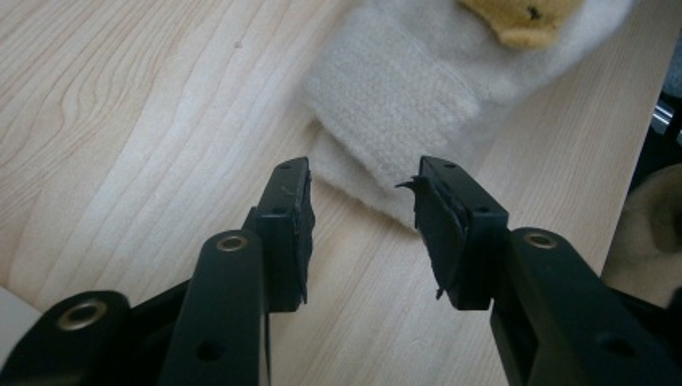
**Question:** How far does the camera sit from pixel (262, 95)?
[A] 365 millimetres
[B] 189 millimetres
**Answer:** [B]

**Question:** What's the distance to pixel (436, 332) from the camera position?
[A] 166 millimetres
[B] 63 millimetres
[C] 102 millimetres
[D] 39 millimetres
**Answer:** [A]

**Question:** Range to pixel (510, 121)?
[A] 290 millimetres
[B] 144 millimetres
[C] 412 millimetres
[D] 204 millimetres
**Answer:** [D]

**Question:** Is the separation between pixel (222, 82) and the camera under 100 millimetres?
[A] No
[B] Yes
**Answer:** [A]

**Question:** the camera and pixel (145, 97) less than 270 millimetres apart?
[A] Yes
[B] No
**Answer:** [A]

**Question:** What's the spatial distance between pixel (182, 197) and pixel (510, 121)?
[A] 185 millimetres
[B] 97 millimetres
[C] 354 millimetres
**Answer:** [A]

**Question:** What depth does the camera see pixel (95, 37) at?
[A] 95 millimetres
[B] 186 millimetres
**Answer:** [B]

